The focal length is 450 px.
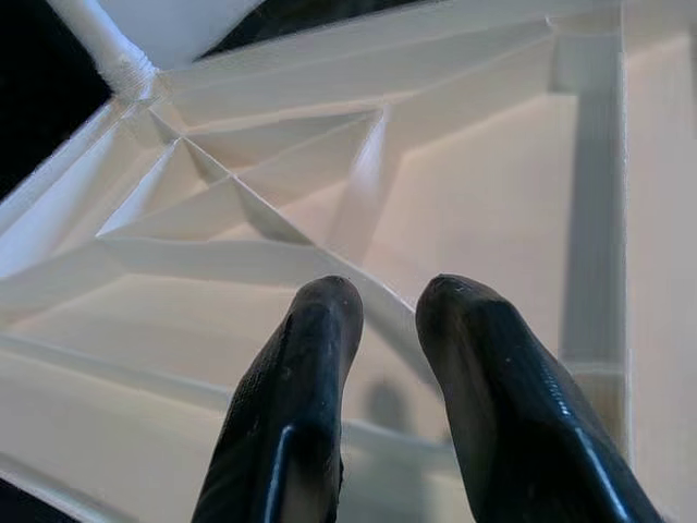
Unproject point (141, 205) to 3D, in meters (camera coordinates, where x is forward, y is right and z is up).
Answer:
(0.261, -0.128, 0.033)

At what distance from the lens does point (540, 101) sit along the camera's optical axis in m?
0.20

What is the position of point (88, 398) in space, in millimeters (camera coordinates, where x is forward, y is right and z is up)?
(178, -109, -57)

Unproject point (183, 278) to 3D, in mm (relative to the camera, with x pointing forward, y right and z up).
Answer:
(217, -85, -9)

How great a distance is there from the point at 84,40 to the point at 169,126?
12.5cm

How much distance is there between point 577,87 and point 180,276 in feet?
0.68

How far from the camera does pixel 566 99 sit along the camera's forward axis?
0.641ft

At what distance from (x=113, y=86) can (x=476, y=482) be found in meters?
0.43

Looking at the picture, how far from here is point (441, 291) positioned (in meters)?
0.09

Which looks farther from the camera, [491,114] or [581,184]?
[491,114]

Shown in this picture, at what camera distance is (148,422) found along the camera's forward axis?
0.526 feet

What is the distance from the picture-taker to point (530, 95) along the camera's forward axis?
8.06 inches

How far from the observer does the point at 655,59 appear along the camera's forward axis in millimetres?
185

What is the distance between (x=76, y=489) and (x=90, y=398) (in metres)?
0.04

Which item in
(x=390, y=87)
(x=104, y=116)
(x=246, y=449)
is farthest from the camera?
(x=104, y=116)

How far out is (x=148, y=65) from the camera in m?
0.38

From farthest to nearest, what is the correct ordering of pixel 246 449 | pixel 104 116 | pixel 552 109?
pixel 104 116 → pixel 552 109 → pixel 246 449

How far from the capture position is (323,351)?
0.07 metres

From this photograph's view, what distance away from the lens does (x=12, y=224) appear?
278 millimetres

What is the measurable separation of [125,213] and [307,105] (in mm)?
128

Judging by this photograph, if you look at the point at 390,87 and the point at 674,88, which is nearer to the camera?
the point at 674,88

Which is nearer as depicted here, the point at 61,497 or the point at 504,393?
the point at 504,393

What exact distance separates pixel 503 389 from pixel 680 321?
78 millimetres
